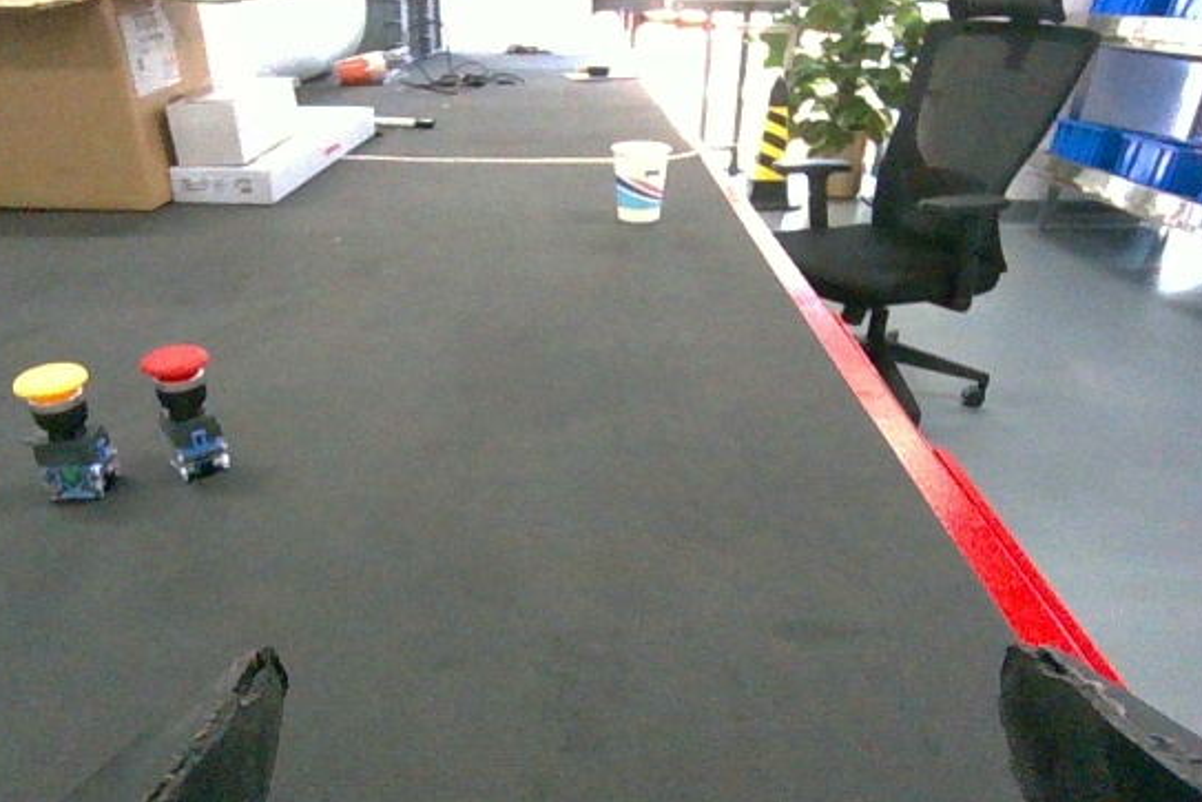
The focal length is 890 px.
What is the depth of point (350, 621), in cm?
44.8
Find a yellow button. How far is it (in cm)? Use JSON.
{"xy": [47, 384], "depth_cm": 50.6}
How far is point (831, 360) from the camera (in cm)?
76.3
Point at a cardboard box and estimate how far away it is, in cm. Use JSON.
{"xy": [328, 134], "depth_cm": 138.8}
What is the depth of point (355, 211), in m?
1.15
